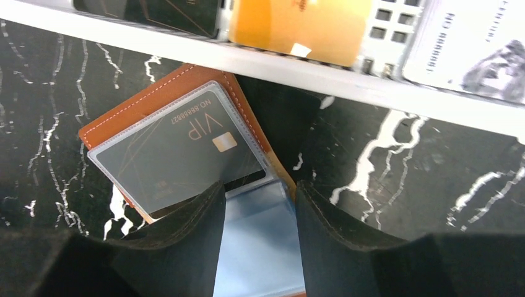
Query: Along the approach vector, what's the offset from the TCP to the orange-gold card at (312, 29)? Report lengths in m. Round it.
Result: 0.03 m
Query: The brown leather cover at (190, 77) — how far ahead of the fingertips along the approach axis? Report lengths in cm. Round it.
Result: 3 cm
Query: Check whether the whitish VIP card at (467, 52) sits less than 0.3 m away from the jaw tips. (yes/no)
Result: yes
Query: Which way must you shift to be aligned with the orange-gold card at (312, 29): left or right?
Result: right
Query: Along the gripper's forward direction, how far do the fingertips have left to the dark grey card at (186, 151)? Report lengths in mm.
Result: 13 mm
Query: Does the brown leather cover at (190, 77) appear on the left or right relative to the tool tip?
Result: left
